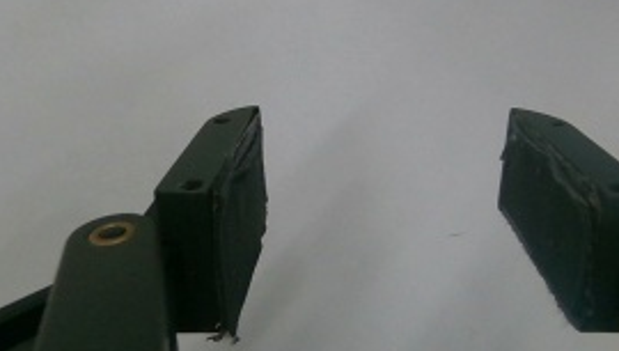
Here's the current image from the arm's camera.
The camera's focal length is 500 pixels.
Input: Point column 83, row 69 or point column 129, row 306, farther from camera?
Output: Point column 83, row 69.
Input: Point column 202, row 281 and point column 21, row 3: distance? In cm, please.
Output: Around 15.1 centimetres.
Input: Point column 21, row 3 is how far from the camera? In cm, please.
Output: Around 18.1 centimetres.
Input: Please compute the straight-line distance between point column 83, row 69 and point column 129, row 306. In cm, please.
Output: Around 13.1 centimetres.
